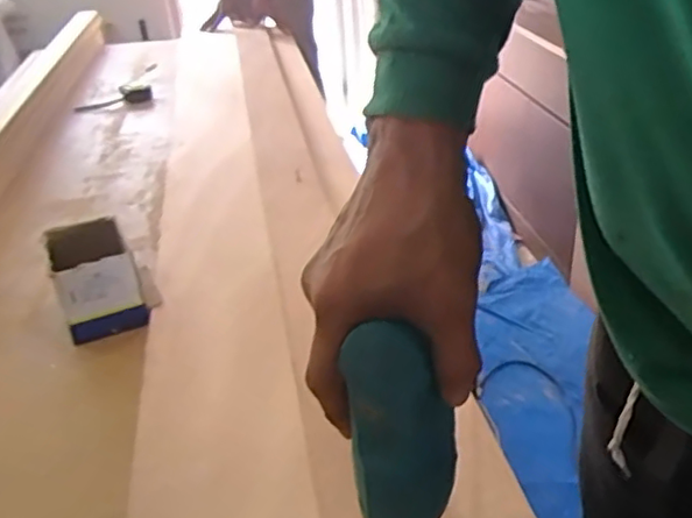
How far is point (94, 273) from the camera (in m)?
0.840
